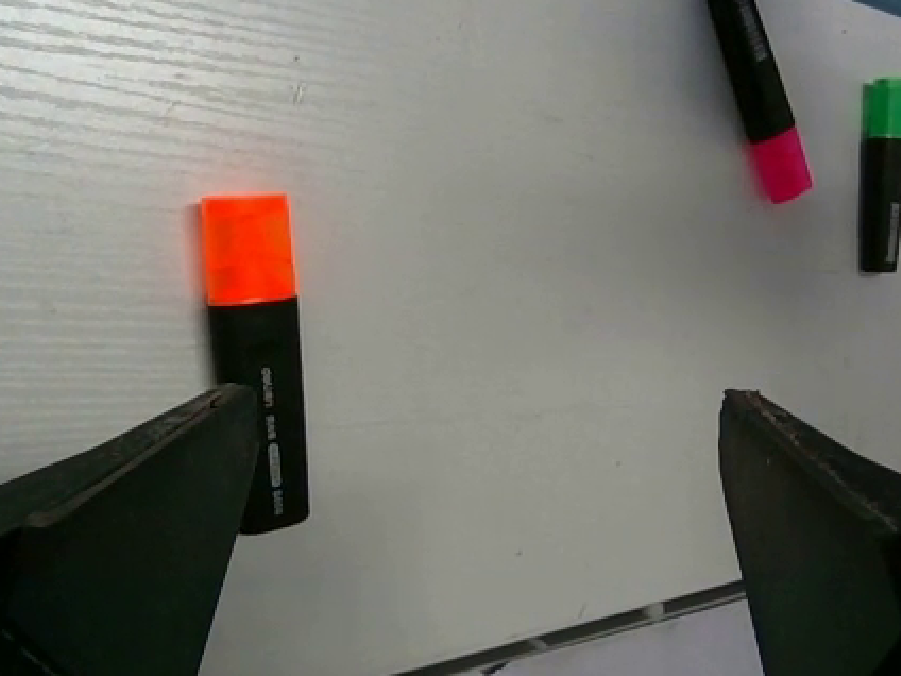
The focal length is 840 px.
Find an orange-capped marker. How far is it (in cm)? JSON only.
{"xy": [247, 232], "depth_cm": 24.8}
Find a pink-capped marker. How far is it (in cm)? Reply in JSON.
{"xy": [776, 158], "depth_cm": 39.2}
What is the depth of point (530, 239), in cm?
32.6
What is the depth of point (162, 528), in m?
0.111
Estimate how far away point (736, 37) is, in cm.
37.5
